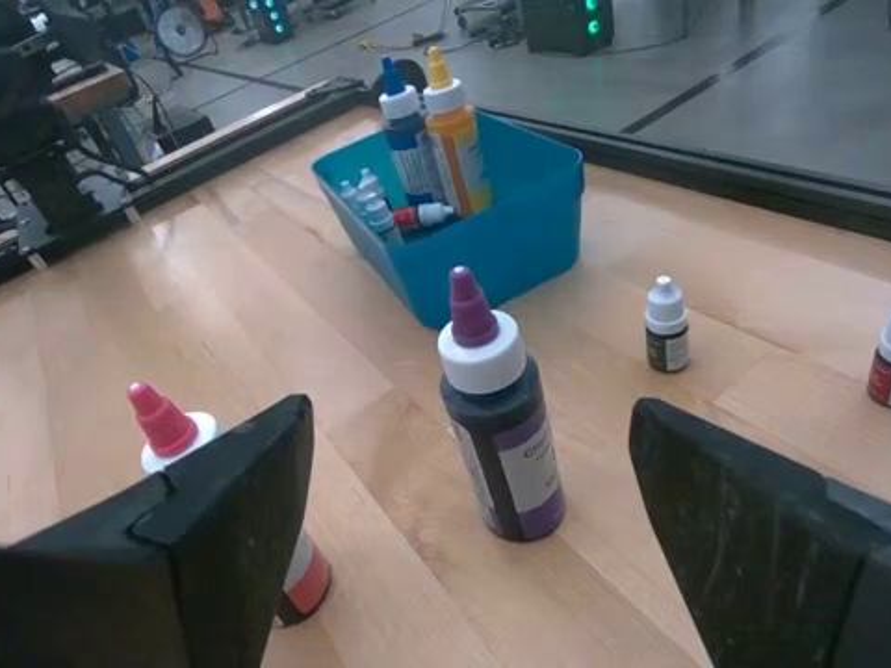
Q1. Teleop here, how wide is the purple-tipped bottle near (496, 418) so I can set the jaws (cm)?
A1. about 3.2 cm

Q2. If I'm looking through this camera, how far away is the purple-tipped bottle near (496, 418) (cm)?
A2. about 19.5 cm

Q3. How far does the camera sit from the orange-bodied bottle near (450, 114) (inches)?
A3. about 16.0 in

